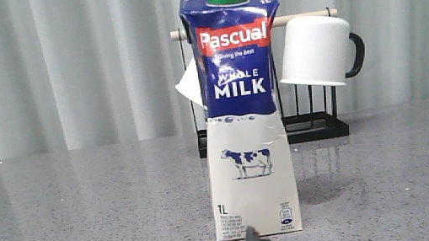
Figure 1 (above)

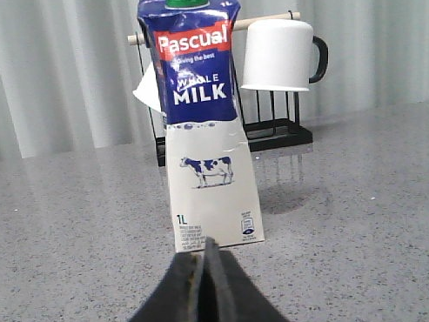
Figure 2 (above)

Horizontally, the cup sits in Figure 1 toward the right.
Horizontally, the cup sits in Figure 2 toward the right.
